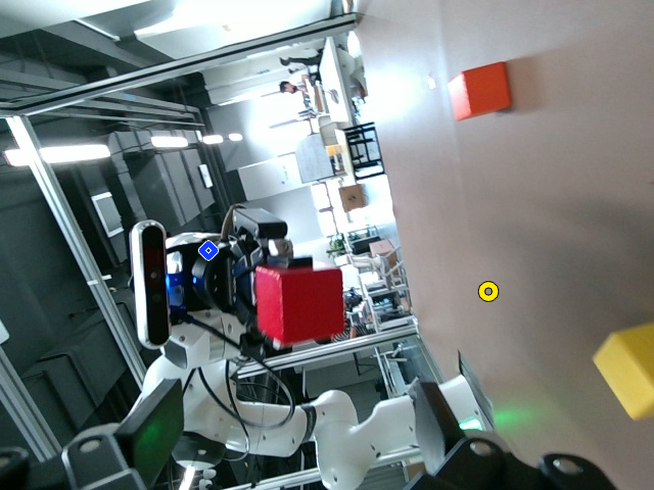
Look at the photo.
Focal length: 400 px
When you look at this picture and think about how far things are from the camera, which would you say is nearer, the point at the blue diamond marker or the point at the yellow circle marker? the point at the blue diamond marker
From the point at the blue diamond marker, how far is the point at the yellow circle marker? 0.496 m
